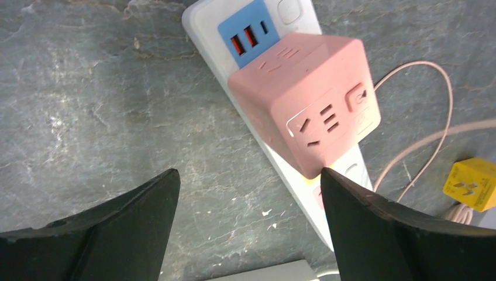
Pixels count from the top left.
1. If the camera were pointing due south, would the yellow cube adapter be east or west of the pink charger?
West
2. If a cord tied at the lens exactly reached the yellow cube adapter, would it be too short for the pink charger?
No
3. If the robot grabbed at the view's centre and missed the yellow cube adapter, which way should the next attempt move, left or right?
Right
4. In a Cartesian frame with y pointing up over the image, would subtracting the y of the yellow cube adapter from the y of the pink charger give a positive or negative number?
Positive
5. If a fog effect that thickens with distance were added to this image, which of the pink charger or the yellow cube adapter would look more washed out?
The yellow cube adapter
